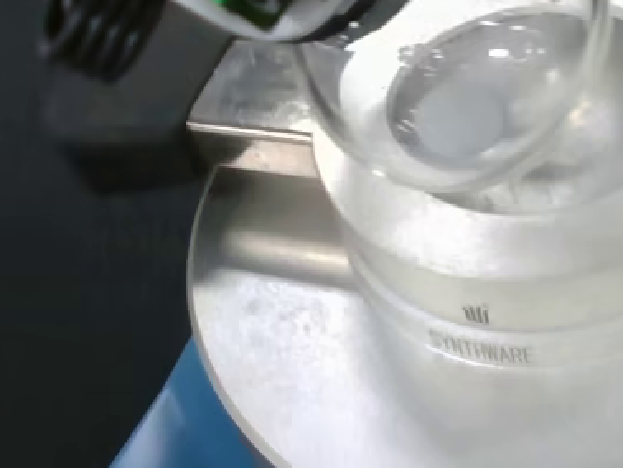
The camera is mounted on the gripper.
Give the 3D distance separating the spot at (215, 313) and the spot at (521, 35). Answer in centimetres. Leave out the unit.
8.0
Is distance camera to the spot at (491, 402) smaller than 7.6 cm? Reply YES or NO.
NO
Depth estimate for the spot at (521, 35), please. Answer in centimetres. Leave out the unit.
16.4
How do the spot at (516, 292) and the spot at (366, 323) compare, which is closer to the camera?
spot at (516, 292)
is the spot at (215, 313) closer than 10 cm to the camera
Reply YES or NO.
NO
